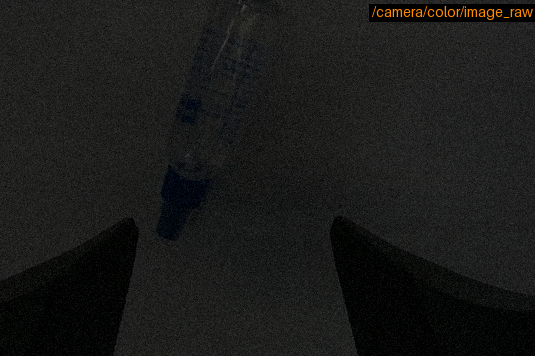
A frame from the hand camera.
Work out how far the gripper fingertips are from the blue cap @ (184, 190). 1.9 inches
